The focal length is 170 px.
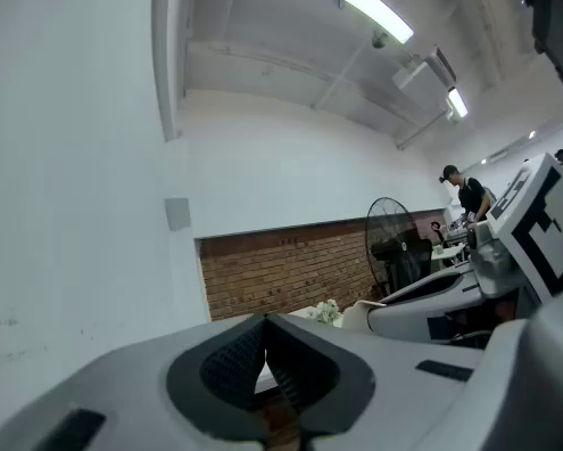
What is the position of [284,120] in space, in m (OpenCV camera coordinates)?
(0.059, -1.251, 1.871)

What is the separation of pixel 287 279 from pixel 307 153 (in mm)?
1351

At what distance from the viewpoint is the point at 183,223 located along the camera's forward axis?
41.07 inches

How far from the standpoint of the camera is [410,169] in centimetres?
309.1

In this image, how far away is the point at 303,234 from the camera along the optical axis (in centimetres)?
169.1

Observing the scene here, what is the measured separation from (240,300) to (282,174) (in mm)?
1171

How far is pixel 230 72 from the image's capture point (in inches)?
58.92

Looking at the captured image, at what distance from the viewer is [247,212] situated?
1.342 m

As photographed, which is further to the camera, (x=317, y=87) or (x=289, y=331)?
(x=317, y=87)

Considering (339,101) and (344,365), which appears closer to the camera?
(344,365)

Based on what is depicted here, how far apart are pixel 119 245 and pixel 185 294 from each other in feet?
2.458

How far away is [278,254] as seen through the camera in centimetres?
151.8

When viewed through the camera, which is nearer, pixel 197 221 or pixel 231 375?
pixel 231 375

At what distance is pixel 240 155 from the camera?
4.796 feet

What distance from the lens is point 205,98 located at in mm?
1513

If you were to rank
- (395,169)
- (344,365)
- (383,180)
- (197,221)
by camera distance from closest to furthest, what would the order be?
(344,365) → (197,221) → (383,180) → (395,169)

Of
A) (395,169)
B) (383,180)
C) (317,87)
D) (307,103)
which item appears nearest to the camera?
(317,87)

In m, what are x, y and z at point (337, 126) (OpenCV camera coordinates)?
(0.835, -1.440, 2.303)

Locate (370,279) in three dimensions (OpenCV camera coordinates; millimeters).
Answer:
(1066, 635, 1903)

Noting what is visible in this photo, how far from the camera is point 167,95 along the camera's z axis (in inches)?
29.27

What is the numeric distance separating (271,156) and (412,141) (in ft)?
11.976

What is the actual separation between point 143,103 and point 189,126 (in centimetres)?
92.6

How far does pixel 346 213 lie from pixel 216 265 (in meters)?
1.404
